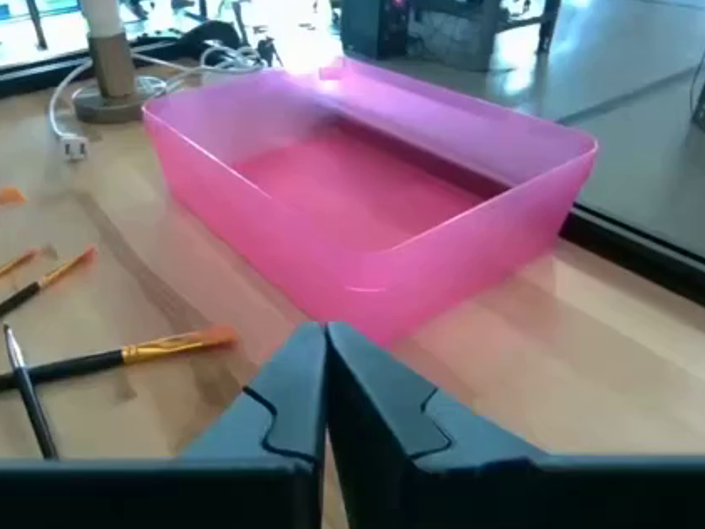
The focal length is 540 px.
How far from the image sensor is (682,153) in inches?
95.20

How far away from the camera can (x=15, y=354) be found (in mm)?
264

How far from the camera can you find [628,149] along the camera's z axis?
2453 mm

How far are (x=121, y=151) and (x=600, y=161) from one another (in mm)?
2279

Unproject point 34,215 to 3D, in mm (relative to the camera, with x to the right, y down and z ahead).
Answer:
(-238, -37, 381)

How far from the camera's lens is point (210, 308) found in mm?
302

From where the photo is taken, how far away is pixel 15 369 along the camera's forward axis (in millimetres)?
253

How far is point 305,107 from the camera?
477 mm

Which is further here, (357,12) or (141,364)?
(357,12)

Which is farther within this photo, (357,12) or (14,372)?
(357,12)

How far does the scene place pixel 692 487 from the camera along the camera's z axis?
1.49 inches

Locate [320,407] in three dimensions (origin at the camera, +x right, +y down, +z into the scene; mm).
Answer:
(-4, 19, 71)

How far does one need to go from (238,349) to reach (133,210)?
172 millimetres

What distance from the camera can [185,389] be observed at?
10.07 inches

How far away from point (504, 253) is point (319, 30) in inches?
156.79

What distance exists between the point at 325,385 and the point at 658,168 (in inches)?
100.96

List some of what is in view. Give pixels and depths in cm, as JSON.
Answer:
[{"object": "pink tray", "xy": [369, 195], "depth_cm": 41.0}]

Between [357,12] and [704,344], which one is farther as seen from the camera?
[357,12]
